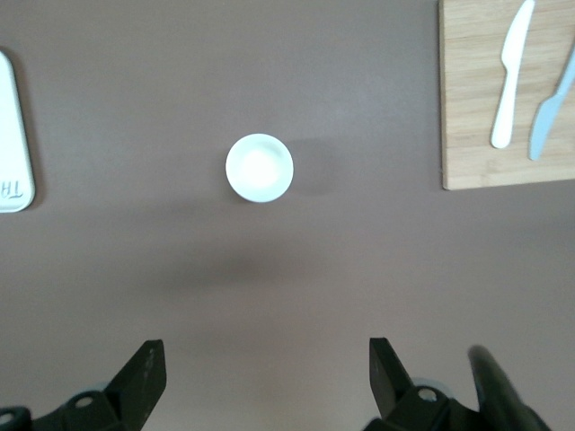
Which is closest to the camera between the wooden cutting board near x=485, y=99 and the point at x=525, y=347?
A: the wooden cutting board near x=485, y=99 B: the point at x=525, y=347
A
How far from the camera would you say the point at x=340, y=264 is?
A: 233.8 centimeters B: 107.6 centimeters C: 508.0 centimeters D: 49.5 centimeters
D
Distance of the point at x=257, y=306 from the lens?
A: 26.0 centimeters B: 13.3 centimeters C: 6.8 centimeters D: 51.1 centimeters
D
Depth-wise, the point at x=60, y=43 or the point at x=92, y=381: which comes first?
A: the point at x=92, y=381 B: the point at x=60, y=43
B
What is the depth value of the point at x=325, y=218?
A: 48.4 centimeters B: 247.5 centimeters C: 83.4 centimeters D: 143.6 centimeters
A
